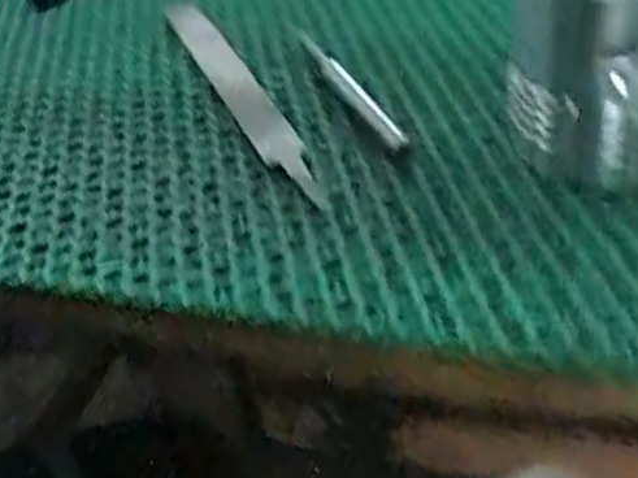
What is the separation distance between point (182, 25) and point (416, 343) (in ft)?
0.894

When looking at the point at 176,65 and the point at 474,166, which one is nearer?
the point at 474,166

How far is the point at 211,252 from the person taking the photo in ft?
1.110

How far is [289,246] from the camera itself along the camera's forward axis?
33.4 centimetres

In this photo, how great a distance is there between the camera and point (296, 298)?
0.309 metres

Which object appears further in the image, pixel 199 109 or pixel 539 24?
pixel 199 109

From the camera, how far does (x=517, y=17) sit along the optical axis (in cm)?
32.1

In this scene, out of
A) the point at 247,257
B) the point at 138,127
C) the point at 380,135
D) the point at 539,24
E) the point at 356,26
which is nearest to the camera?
the point at 539,24

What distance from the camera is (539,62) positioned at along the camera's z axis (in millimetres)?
315

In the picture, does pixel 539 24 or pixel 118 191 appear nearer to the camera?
pixel 539 24

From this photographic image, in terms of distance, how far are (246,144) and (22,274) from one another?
0.110 meters

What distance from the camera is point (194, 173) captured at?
1.262 feet

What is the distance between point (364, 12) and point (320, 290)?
0.686 feet

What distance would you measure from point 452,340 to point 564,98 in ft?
0.328

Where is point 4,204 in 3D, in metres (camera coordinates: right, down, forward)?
(-0.137, -0.015, 0.386)

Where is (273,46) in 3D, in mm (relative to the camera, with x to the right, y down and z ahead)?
(-24, -102, 462)

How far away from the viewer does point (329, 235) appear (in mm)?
335

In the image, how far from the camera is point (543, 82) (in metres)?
0.323

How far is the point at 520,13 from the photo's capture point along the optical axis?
317 mm

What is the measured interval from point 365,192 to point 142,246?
9.2 cm

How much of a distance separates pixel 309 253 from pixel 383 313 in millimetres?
46

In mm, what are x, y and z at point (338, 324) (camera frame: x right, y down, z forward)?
(7, 29, 296)

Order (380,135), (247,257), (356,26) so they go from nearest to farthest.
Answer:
(247,257), (380,135), (356,26)
